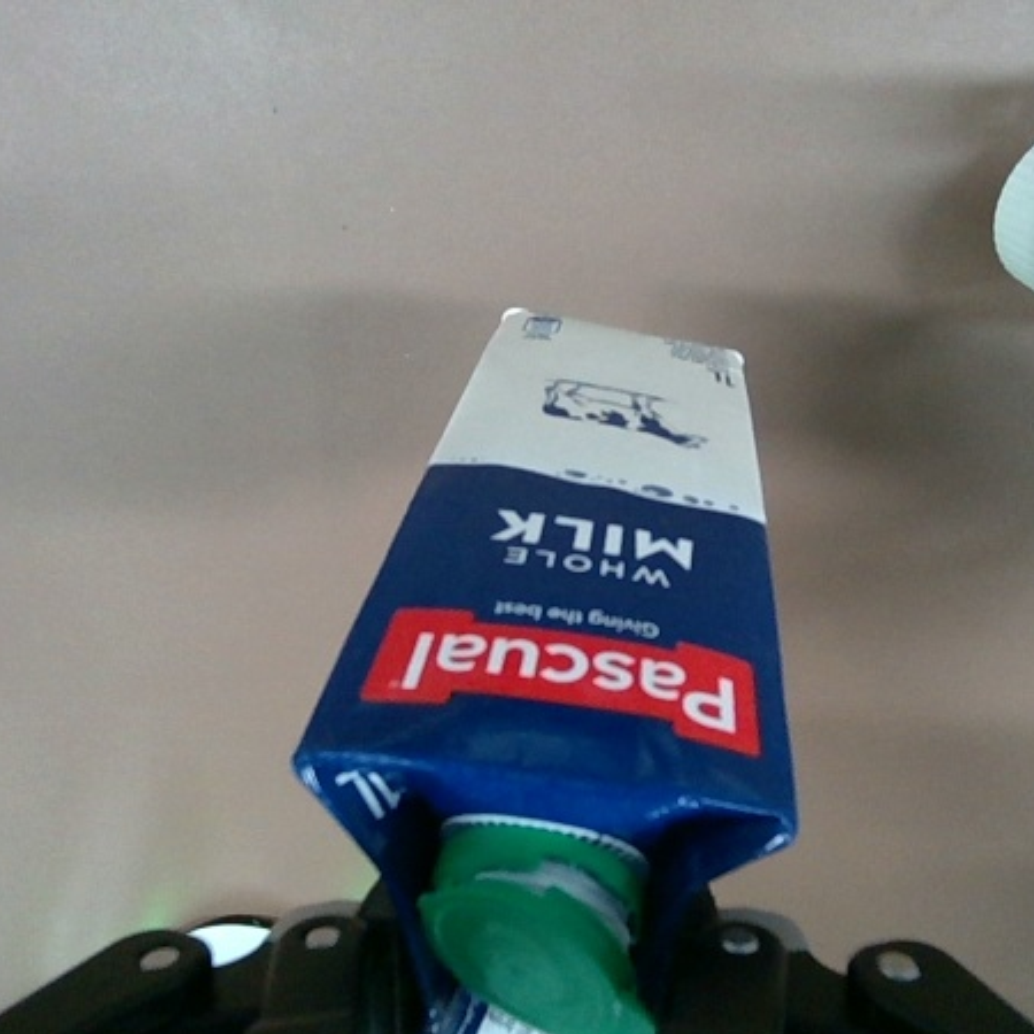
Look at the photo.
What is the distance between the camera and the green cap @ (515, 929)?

about 10.5 cm

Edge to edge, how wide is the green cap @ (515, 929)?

about 2.7 cm

